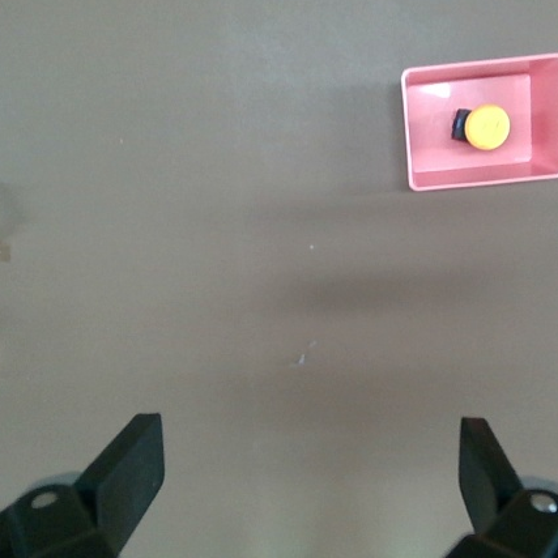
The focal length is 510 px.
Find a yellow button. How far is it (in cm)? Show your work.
Pixel: (486, 123)
Endpoints: (487, 105), (487, 149)
Size in the image = 149 - 105 = 44 px
Actual size ≈ 3.8 cm
Depth = focal length · actual size / size in the image = 510 · 3.8 / 44 = 44.0 cm
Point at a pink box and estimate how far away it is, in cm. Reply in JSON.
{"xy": [519, 84], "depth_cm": 50.9}
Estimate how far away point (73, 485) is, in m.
0.114
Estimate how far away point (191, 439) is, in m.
0.618
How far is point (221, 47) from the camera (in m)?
0.509
